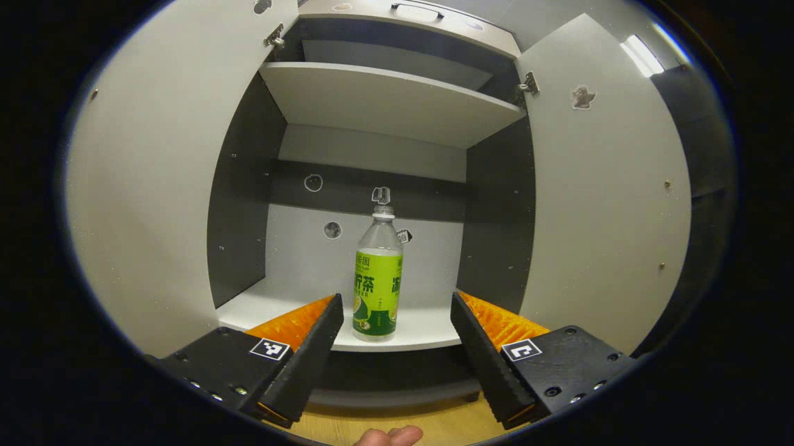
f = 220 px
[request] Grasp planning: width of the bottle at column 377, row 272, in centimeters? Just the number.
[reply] 5.5
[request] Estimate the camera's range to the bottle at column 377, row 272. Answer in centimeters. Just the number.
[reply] 24.4
